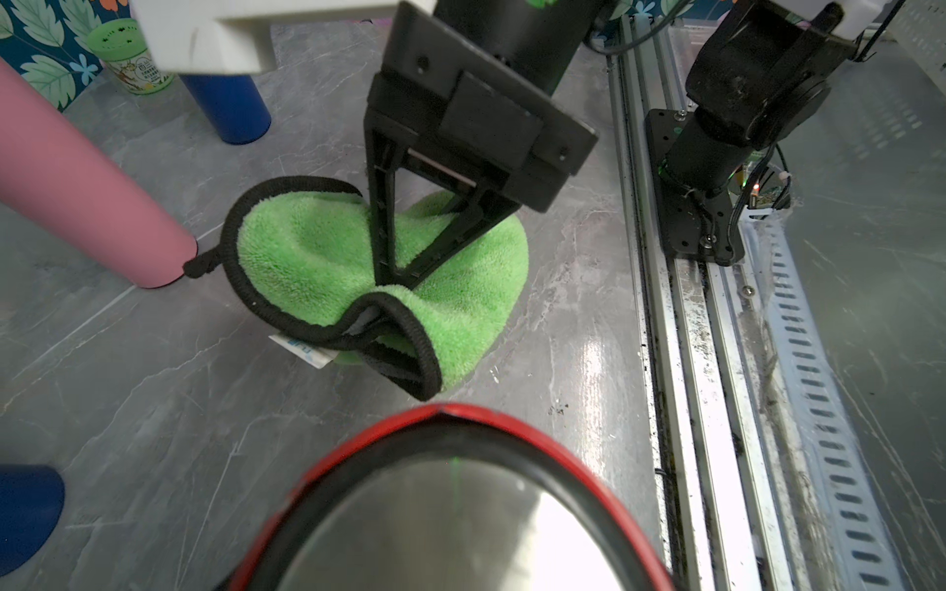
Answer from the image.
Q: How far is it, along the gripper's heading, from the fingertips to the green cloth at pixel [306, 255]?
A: 76 mm
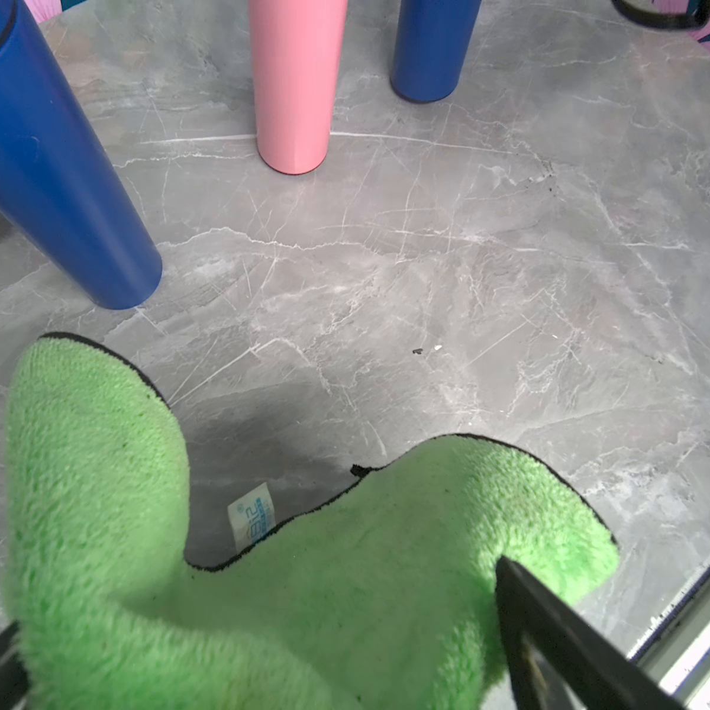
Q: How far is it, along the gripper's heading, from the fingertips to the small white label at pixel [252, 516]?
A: 141 mm
